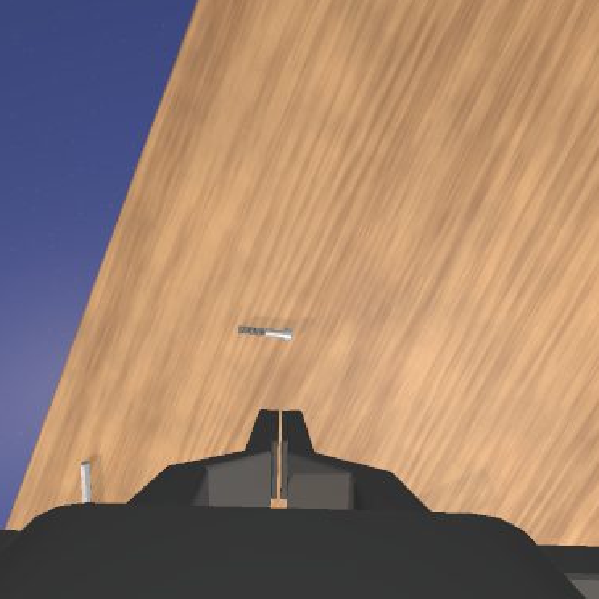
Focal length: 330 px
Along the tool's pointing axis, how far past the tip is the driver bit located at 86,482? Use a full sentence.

The along-axis distance from the fingertips to the driver bit located at 86,482 works out to 150 mm.

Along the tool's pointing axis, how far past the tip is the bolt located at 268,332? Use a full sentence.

The along-axis distance from the fingertips to the bolt located at 268,332 works out to 146 mm.

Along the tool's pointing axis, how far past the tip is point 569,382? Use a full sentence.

The along-axis distance from the fingertips to point 569,382 works out to 152 mm.

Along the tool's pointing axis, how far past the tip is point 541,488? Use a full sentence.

The along-axis distance from the fingertips to point 541,488 works out to 153 mm.

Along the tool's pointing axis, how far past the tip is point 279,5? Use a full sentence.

The along-axis distance from the fingertips to point 279,5 works out to 152 mm.

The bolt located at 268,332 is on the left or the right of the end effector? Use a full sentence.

With respect to the fingers, the bolt located at 268,332 is located on the left.

